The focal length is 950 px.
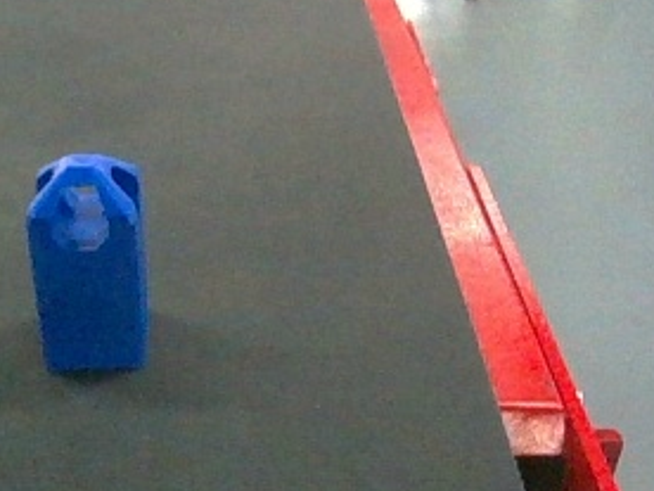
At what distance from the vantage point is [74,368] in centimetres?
41.4

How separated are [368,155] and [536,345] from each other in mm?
198

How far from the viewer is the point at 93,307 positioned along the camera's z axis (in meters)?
0.40

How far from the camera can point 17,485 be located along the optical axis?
0.36 m

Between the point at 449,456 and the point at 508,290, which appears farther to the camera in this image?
the point at 508,290

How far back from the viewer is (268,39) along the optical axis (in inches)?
31.05

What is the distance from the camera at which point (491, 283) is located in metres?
0.51

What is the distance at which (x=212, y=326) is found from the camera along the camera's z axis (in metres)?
0.45

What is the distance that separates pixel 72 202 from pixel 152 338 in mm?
90

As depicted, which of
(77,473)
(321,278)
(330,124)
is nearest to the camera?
(77,473)

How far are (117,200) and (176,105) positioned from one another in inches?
12.00

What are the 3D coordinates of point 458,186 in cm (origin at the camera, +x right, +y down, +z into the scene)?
(8.0, -3.7, 59.1)

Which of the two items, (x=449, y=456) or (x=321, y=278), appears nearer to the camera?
(x=449, y=456)

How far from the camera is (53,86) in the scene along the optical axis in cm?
68.7

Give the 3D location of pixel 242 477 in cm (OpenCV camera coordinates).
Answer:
(-3.3, 9.1, 37.5)

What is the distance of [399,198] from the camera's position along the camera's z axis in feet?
1.86

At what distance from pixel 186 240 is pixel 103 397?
130 millimetres

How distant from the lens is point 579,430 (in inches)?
16.56

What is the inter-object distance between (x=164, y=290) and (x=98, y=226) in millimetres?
98

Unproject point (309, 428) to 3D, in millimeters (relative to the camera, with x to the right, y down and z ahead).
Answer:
(-8, 76, 400)

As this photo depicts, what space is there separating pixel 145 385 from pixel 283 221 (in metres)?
0.16

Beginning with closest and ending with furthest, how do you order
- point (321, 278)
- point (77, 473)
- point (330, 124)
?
point (77, 473) → point (321, 278) → point (330, 124)

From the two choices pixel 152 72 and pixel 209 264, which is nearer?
pixel 209 264
